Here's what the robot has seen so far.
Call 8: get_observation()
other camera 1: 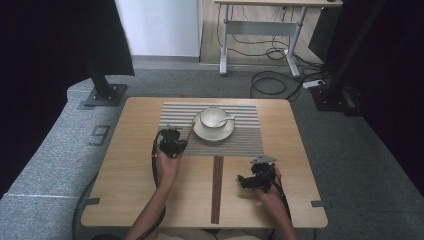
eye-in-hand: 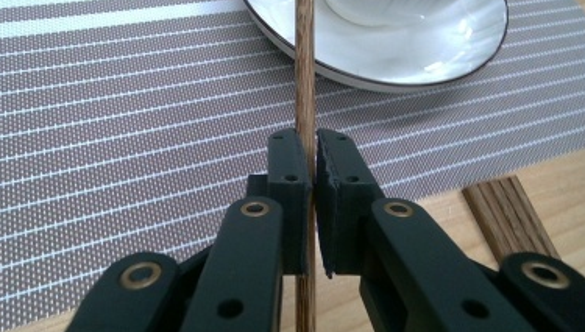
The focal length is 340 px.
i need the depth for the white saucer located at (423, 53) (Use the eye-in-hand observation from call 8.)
Roughly 22.2 cm
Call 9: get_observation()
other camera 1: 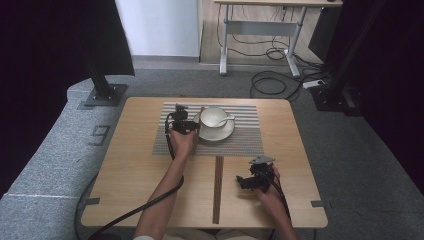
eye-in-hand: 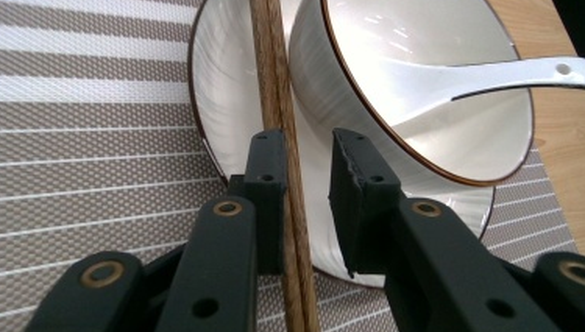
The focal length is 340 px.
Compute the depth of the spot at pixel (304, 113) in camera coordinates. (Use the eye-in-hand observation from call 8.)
Roughly 11.0 cm
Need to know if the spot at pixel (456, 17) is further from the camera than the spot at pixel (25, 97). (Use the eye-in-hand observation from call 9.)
Yes
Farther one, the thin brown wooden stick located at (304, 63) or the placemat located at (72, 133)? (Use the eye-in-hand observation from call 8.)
The placemat
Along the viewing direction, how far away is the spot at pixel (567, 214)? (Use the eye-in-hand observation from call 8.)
Roughly 20.3 cm
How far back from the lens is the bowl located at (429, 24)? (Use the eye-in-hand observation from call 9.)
Roughly 17.5 cm
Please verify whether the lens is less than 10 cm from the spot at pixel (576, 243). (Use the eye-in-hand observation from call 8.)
No
